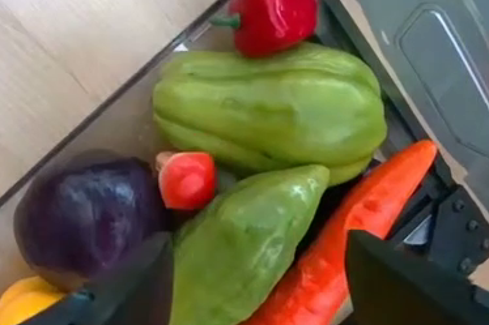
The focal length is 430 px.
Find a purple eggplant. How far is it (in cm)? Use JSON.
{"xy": [90, 209], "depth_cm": 17.7}
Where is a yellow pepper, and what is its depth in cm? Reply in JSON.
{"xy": [29, 295], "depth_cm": 19.0}
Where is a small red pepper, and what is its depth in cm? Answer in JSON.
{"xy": [273, 11], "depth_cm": 16.6}
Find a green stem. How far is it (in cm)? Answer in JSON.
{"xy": [230, 20], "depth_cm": 18.0}
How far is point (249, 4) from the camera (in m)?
0.17
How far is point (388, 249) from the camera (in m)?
0.09
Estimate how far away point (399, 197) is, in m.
0.19
